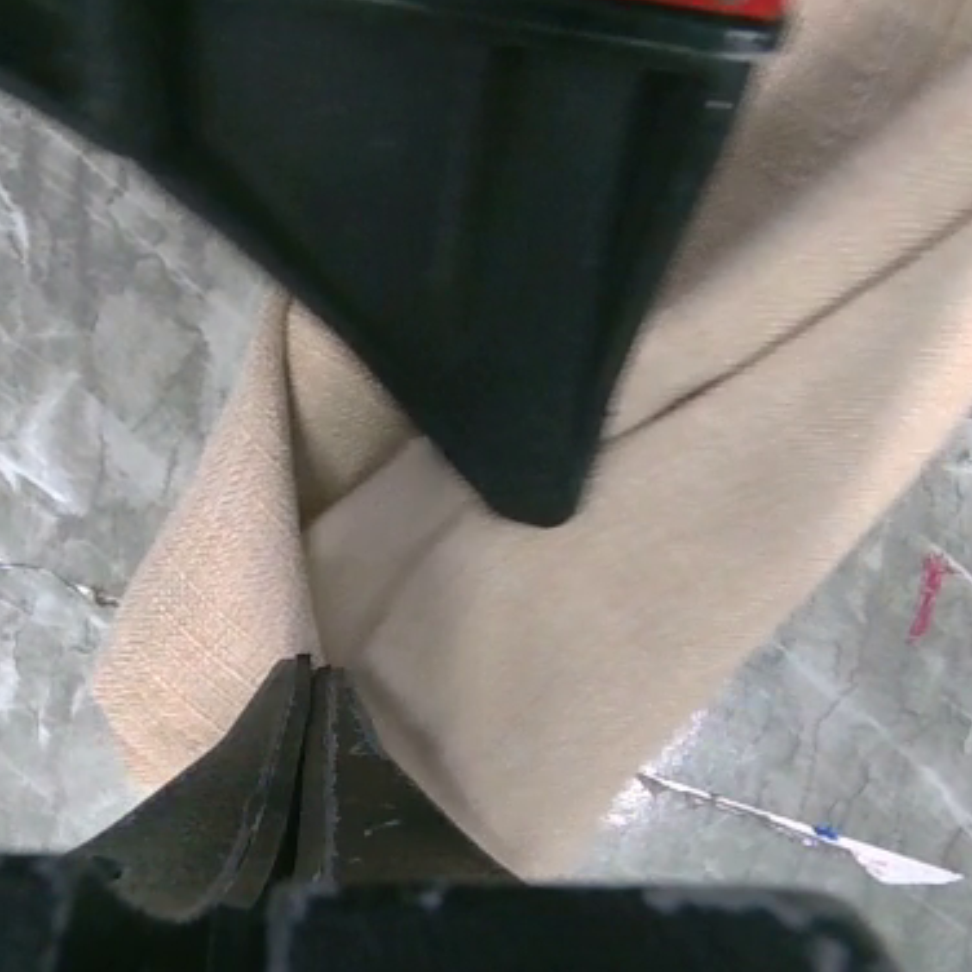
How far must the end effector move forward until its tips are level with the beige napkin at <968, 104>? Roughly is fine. 8 centimetres
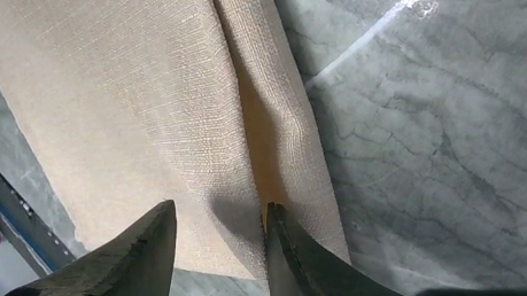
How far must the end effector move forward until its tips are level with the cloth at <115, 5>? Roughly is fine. 8 centimetres
